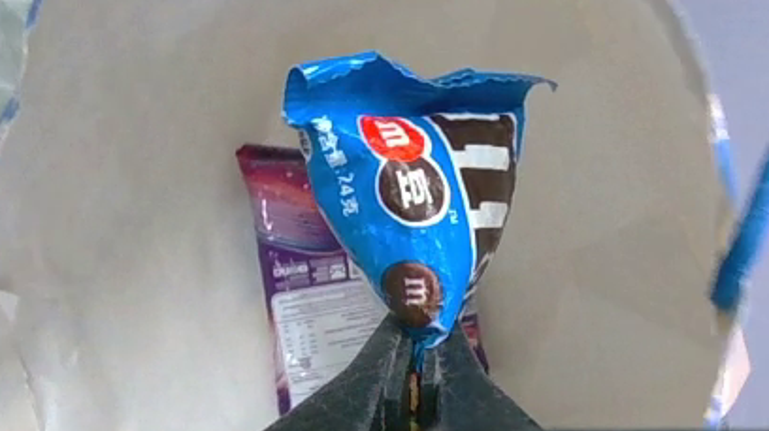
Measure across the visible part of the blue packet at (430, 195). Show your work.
Real size ~ 3.8 cm
Endpoints: (303, 151), (505, 221)
Size in the image = sqrt((505 - 303)**2 + (221 - 151)**2) = 214 px
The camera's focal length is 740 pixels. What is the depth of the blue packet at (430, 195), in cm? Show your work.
Depth = focal length * real size / size in the image = 740 * 3.8 / 214 = 13.1 cm
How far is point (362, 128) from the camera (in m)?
0.130
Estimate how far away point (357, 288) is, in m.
0.390
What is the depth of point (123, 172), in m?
0.346
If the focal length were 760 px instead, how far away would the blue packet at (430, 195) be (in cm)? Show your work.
Depth = focal length * real size / size in the image = 760 * 3.8 / 214 = 13.5 cm
